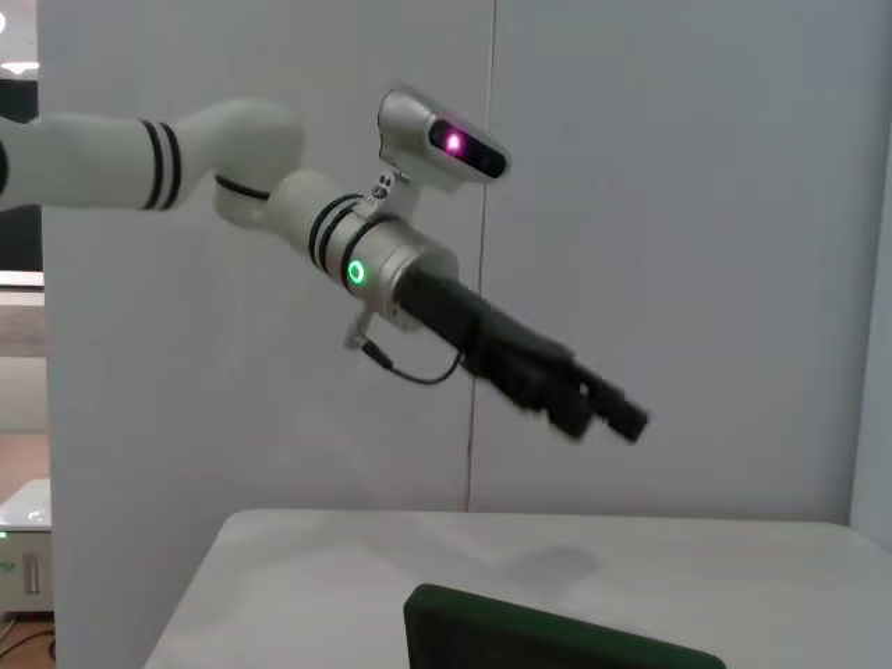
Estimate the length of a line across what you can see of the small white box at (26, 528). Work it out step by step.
Physical size ≈ 36.3 cm
Edges: (26, 484), (26, 611)
Size in the image = 611 - 484 = 127 px
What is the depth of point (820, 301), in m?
0.82
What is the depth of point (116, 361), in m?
0.77
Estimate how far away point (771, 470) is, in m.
0.85
